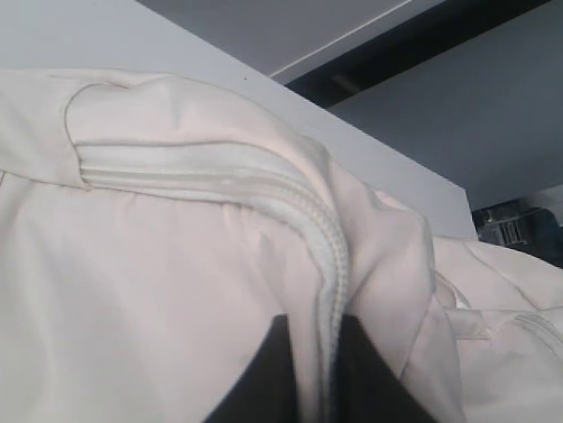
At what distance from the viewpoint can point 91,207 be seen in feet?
0.734

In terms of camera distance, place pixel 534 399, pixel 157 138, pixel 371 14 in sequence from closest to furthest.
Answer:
pixel 157 138
pixel 534 399
pixel 371 14

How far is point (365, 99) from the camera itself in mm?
1311

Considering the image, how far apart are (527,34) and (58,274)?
117.2cm

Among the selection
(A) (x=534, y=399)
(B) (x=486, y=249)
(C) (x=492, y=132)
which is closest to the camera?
(A) (x=534, y=399)

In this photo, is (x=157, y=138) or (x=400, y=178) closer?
(x=157, y=138)

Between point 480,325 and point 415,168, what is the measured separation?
1.195ft

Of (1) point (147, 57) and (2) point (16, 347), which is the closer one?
(2) point (16, 347)

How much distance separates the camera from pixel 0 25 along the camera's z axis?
30.9cm

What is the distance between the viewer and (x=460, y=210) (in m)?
0.827

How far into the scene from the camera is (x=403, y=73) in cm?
120.6

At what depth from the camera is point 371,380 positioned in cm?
8.6

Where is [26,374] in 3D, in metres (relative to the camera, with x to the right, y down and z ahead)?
(-0.090, 0.057, 0.202)

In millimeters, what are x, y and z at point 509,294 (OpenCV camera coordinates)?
(182, 66, 436)

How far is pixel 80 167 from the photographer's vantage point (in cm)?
22.1

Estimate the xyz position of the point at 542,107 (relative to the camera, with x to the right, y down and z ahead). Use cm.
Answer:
(71.1, -28.5, 148.4)

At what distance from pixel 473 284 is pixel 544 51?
0.975 meters

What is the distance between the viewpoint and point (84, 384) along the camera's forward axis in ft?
0.656

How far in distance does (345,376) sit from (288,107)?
1.434 feet

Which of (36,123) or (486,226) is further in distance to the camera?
(486,226)

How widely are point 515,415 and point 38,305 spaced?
0.956 ft

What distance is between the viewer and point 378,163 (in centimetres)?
63.0

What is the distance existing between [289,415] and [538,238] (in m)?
2.609
